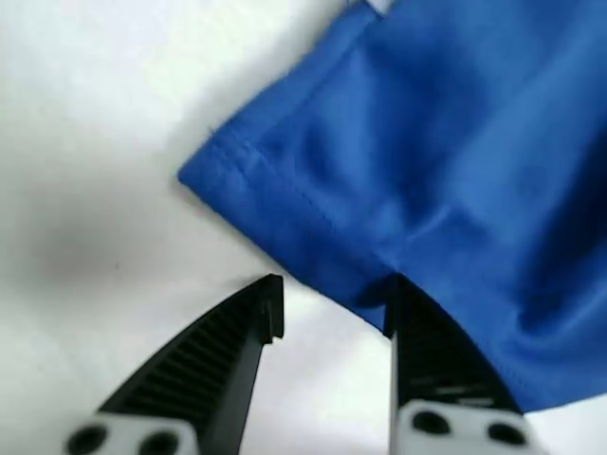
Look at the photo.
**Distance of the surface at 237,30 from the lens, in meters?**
0.092 meters.

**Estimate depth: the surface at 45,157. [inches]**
4.1 inches.

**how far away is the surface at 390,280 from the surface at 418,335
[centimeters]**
2.8 centimeters.

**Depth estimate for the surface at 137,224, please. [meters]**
0.115 meters.

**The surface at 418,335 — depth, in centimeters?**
10.1 centimeters.

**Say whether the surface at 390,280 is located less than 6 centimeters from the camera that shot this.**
No.

